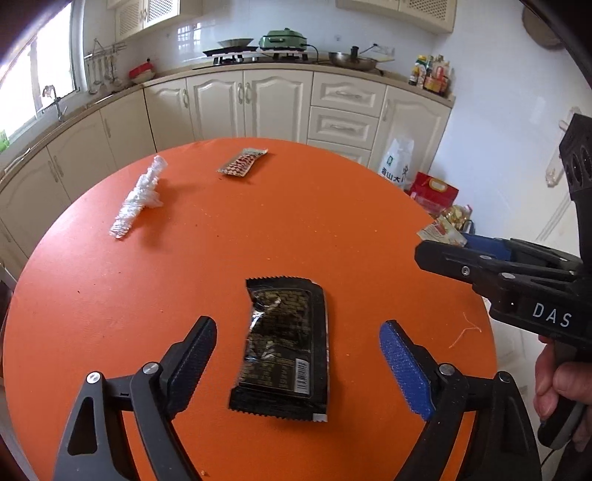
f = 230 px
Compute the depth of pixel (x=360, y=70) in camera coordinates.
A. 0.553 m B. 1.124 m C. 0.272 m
B
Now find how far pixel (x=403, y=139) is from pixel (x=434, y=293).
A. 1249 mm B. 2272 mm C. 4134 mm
A
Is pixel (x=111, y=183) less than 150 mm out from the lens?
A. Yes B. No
B
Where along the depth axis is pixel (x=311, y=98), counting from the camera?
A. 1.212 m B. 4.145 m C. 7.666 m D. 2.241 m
A
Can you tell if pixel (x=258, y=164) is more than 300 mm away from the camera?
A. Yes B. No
A
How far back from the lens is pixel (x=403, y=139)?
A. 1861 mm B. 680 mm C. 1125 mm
C
